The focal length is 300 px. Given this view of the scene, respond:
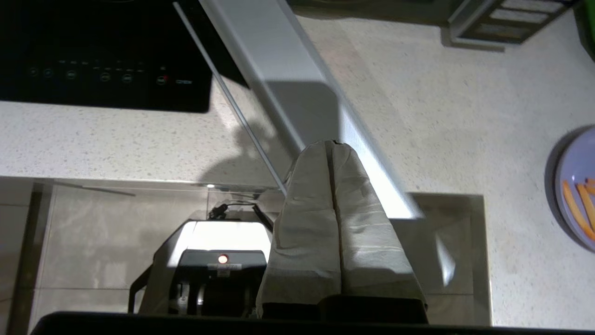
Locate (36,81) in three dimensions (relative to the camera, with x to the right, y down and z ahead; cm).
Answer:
(-36.0, -12.2, 40.5)

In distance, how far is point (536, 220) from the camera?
1.372 feet

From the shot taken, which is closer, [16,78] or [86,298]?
[16,78]

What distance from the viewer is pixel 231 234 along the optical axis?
97.1cm

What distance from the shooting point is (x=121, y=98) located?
1.334 feet

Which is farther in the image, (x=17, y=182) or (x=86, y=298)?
(x=86, y=298)

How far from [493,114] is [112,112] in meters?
0.54

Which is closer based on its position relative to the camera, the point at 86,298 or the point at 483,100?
the point at 483,100

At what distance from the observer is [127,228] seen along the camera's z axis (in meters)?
1.08

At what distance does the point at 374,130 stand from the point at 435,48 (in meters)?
0.16

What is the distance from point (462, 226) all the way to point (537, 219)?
0.10 m

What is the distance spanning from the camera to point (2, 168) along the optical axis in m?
0.39

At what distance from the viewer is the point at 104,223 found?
1082mm

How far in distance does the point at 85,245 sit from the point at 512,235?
127.3cm

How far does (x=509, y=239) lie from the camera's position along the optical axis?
1.360 feet

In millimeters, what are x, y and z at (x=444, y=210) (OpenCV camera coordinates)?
(209, 59, 427)

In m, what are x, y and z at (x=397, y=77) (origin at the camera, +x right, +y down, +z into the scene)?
(0.142, -0.132, 0.428)

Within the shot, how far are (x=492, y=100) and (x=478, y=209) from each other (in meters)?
0.16

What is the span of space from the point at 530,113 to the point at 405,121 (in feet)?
0.61

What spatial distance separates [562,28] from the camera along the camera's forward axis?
0.44 m

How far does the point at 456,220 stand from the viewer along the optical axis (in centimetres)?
42.8
